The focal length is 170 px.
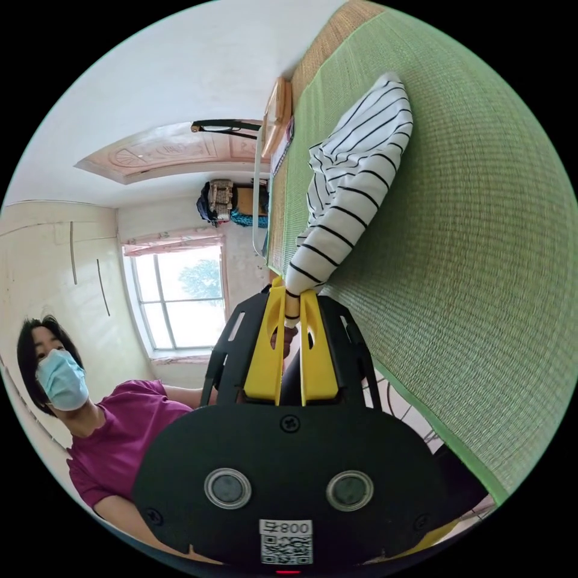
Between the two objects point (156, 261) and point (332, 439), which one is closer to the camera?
point (332, 439)

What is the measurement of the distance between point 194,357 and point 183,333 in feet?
2.27

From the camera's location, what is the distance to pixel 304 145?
42.4 centimetres

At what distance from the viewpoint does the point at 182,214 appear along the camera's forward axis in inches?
100.54

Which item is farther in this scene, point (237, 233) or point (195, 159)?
point (237, 233)

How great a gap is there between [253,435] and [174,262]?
13.006ft

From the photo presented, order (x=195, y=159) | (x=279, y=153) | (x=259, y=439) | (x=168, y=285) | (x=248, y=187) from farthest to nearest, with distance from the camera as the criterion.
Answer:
(x=168, y=285) → (x=248, y=187) → (x=195, y=159) → (x=279, y=153) → (x=259, y=439)

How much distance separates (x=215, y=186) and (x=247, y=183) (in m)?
0.52

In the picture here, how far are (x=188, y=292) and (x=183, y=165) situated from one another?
264.1 centimetres

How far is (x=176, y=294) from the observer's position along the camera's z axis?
3349 mm

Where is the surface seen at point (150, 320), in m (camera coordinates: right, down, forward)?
(-3.668, 0.637, 3.440)

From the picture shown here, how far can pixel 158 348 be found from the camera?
3767 mm

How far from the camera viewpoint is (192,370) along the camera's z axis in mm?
3735

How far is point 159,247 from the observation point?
2.71 metres

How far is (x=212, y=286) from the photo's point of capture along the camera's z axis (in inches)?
135.85

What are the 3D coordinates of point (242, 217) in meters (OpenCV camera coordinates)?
(-0.771, -1.206, 2.376)

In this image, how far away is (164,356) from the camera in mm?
3607

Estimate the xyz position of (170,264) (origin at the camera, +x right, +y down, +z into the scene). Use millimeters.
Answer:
(-2614, -665, 3039)

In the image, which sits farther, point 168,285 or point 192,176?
point 168,285

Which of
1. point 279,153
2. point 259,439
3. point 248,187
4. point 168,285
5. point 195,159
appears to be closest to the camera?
point 259,439

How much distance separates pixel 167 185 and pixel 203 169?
0.80 m

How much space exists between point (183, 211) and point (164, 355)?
3657mm

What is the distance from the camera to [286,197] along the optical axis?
637 mm
